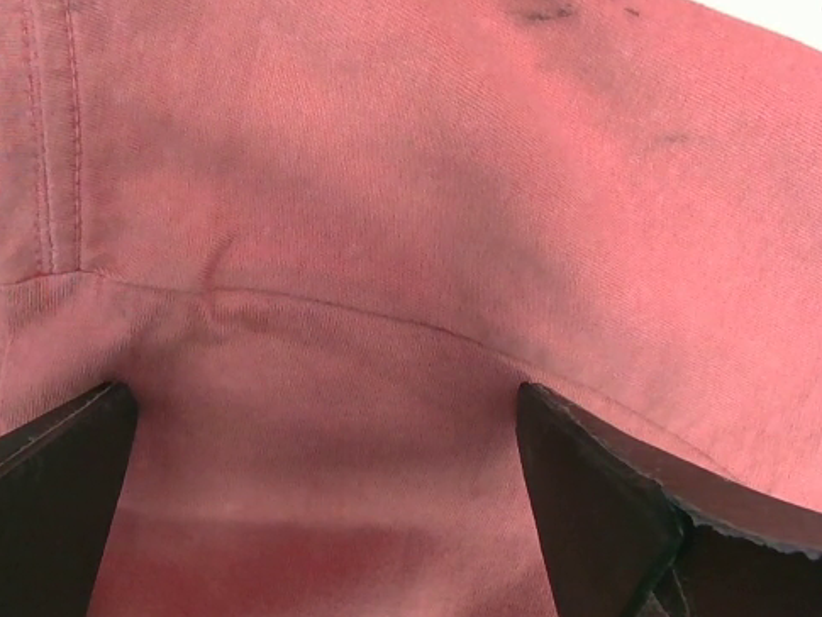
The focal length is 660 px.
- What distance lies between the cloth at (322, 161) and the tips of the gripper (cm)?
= 5.2
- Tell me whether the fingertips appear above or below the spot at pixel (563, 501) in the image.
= above
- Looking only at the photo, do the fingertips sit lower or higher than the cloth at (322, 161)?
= lower
